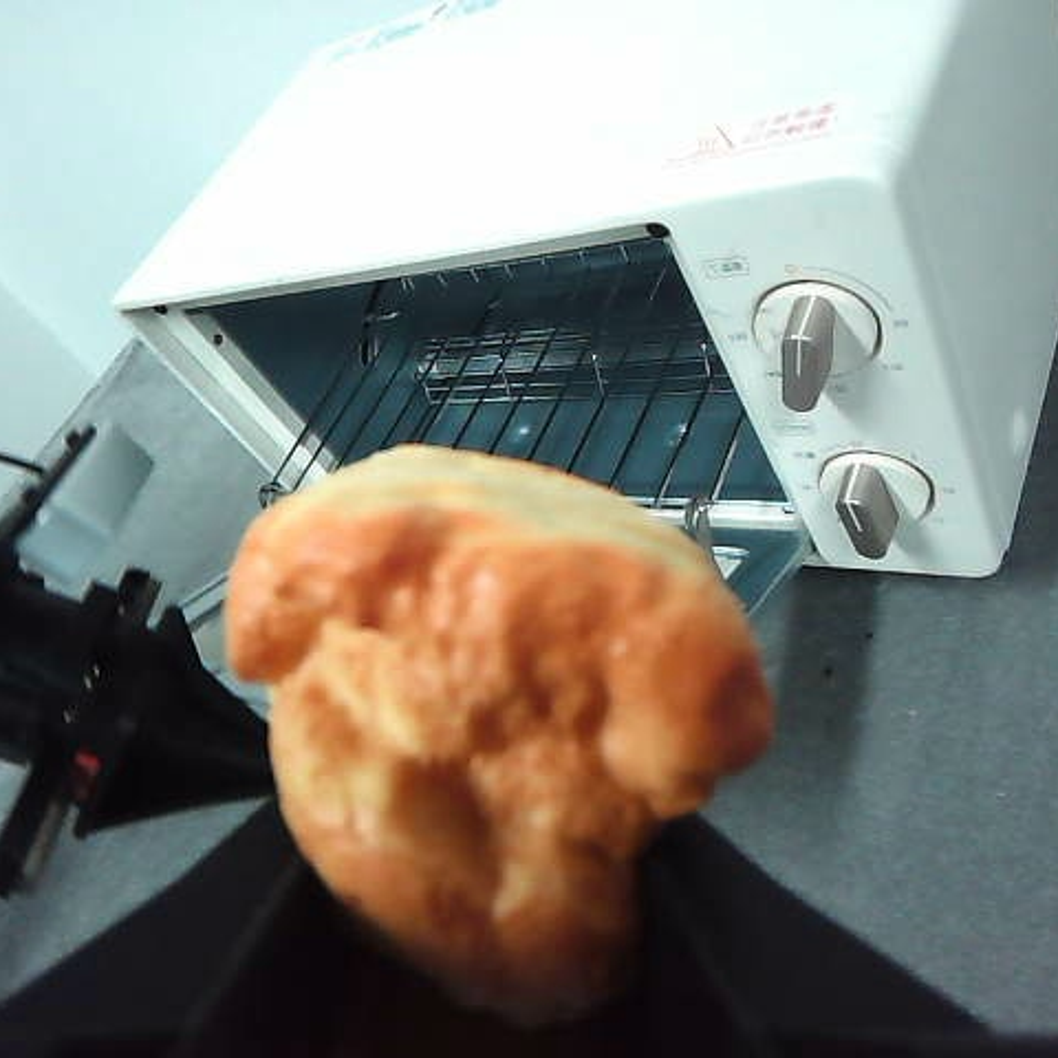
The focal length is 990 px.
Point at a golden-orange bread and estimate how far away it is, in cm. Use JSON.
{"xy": [483, 717], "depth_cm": 8.0}
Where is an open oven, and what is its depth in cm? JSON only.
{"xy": [737, 155], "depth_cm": 28.0}
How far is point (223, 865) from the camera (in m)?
0.09
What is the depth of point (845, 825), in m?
0.36
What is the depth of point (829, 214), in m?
0.26
